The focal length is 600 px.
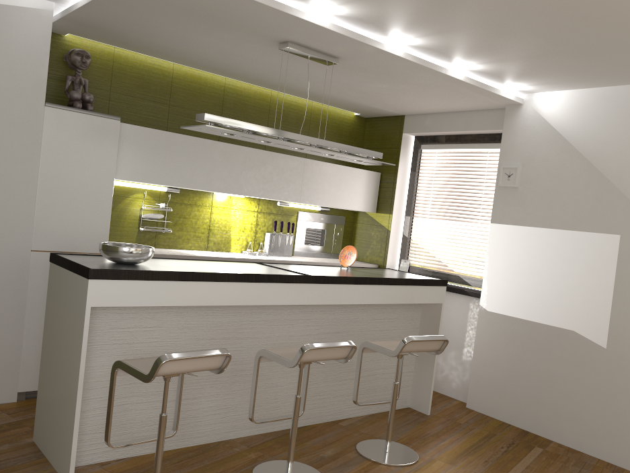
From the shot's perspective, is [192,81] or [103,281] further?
[192,81]

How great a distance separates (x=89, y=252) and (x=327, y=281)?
177cm

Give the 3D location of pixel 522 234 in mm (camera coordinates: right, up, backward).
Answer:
(1724, 16, -4996)

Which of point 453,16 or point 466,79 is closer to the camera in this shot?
point 453,16

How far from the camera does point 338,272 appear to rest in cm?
444

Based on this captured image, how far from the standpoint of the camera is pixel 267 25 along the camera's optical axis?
146 inches

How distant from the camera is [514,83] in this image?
188 inches

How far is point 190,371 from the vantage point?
278cm

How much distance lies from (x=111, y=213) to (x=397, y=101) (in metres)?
2.75

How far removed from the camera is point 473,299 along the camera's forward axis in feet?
17.8

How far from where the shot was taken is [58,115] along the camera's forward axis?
4.11 metres

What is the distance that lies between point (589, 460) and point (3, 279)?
432 centimetres

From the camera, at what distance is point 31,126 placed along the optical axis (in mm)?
3998

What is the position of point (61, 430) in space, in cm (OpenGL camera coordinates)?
(-136, -104, -317)

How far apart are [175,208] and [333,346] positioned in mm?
2558

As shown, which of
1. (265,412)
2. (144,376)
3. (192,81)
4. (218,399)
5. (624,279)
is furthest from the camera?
(192,81)

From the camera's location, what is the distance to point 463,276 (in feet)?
18.8

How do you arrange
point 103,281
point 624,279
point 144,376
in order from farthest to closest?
point 624,279 → point 103,281 → point 144,376

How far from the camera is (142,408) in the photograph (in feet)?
11.4

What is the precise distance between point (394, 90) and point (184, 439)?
10.6 feet

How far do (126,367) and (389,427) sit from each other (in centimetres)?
196

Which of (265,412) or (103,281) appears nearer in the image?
(103,281)

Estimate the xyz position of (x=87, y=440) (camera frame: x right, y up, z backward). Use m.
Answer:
(-1.27, -1.14, -3.29)
